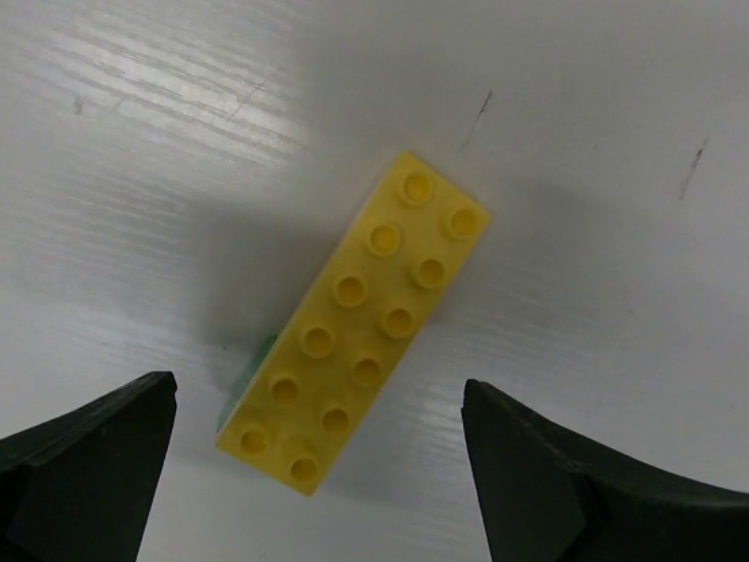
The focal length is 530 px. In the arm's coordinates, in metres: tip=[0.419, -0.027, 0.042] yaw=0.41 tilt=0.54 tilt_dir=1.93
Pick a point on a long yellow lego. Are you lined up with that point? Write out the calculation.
Long yellow lego: pixel (358, 322)
Spot straight below the gripper: (315, 389)
Error right in the picture ~ 0.012 m
Error up in the picture ~ 0.018 m
Picture right, in the arm's axes = (cos(yaw), sin(yaw)) = (cos(0.41), sin(0.41)) = (0.917, 0.399)
Picture up, in the arm's axes = (-sin(yaw), cos(yaw)) = (-0.399, 0.917)
Move = error right * picture right + error up * picture up = 0.012 * (0.917, 0.399) + 0.018 * (-0.399, 0.917) = (0.004, 0.021) m
Target = tip + move = (0.419, -0.027) + (0.004, 0.021) = (0.423, -0.006) m
Length of the move = sqrt(0.004**2 + 0.021**2) = 0.021 m
Lined up (within 0.02 m)? 0.021 >= 0.02, so no
